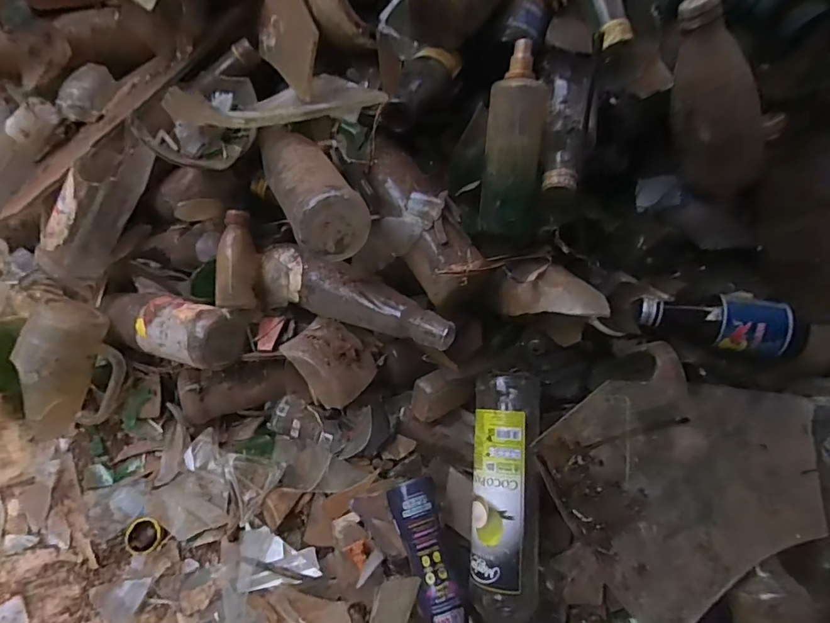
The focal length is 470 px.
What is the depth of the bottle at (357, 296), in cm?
47.5
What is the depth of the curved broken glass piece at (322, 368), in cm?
48.8
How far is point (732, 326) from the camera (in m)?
0.415
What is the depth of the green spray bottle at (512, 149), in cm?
38.9
